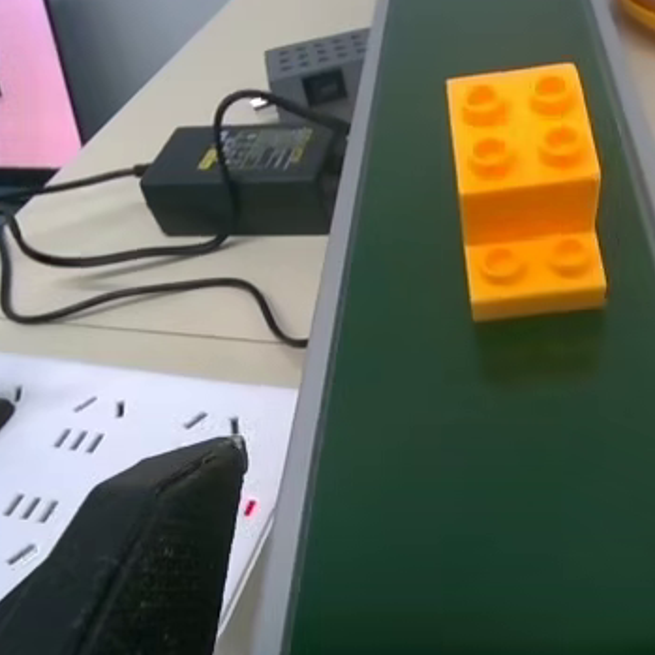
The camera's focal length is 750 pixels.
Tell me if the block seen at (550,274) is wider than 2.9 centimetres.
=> No
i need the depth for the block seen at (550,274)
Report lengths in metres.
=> Approx. 0.178 metres
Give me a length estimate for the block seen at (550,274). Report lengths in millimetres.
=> Approx. 32 millimetres
